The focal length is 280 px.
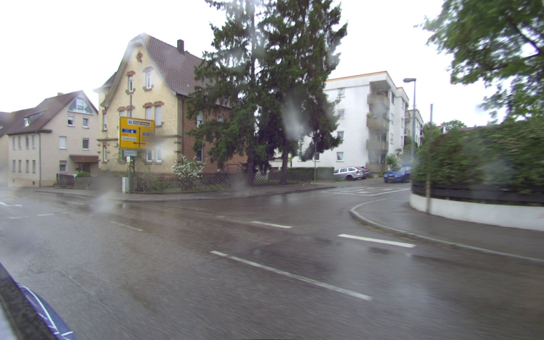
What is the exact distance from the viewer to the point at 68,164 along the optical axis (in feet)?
121

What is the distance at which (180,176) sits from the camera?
59.8 ft

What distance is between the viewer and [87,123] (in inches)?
1535

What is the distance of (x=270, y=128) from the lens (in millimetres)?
17714

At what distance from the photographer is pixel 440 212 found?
7796 millimetres

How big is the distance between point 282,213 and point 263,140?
11.5m

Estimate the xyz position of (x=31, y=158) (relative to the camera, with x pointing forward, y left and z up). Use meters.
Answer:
(35.54, 29.65, 1.28)

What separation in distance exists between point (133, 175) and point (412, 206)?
22287mm

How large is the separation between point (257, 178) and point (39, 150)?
103 ft

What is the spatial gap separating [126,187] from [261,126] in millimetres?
10511

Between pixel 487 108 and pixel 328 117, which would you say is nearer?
pixel 487 108

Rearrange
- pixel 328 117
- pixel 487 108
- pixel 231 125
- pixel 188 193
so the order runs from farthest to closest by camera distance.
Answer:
pixel 328 117, pixel 231 125, pixel 188 193, pixel 487 108

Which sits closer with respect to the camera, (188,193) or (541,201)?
(541,201)

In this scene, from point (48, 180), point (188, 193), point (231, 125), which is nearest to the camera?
point (188, 193)

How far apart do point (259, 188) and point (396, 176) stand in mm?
14132

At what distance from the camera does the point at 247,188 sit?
18.1 metres

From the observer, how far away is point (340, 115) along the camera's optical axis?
67.9 feet

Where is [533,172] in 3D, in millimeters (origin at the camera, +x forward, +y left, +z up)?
(5838, -5483, -68)

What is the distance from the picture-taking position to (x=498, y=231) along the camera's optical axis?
6315 millimetres

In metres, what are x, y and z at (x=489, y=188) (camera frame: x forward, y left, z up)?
(6.66, -5.21, -0.45)

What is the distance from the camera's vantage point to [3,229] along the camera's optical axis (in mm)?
7697

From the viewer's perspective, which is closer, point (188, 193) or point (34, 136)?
point (188, 193)

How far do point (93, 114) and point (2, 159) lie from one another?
15.9 meters
